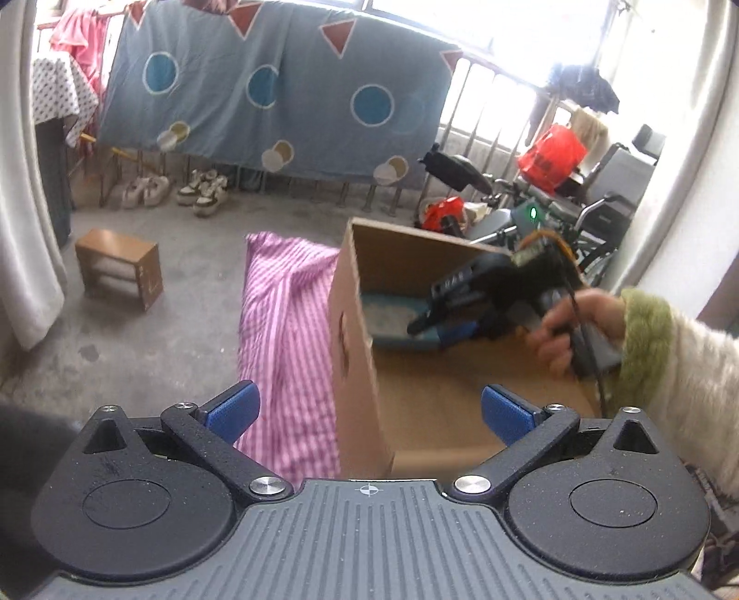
camera distance the spot at pixel 232,243 minus the spot at pixel 418,412 (inches): 37
